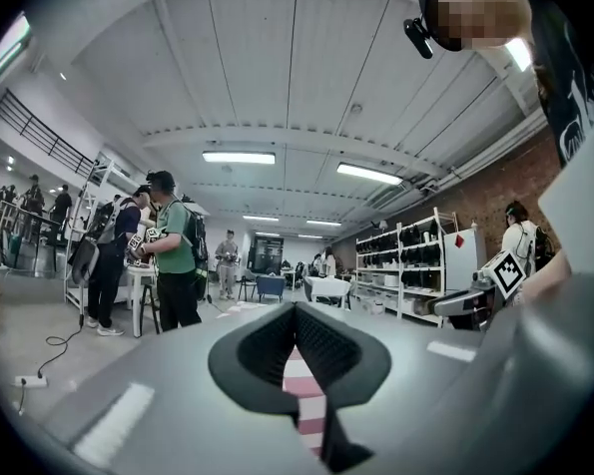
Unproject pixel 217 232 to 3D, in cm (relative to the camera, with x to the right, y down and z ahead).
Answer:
(-284.7, -17.1, 495.1)

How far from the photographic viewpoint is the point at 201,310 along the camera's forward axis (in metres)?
2.487

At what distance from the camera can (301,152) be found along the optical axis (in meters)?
2.433

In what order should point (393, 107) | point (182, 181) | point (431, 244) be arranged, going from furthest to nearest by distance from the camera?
point (182, 181)
point (431, 244)
point (393, 107)

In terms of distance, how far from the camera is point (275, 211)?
16.785 feet

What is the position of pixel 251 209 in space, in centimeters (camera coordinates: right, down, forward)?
(-161.8, -99.6, 505.9)

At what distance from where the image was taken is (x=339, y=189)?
3656 mm

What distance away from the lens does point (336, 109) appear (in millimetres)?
1532

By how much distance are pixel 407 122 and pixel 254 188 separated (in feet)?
11.823

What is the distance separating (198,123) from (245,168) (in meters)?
1.366

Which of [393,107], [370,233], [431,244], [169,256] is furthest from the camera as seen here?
[370,233]

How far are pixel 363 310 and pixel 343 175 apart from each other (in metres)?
3.227

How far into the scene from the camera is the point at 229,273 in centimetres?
356.4

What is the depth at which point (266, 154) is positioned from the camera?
6.607ft

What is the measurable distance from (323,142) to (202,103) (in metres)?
1.851

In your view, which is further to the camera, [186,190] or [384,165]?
[186,190]

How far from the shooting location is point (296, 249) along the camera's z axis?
5793 mm

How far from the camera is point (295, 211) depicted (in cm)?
522.2

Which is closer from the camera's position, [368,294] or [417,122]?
[417,122]

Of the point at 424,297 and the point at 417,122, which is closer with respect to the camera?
the point at 417,122

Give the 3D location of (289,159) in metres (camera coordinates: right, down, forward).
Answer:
(-0.150, -1.505, 2.644)

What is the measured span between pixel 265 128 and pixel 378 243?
3786mm

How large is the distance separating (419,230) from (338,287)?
2053mm
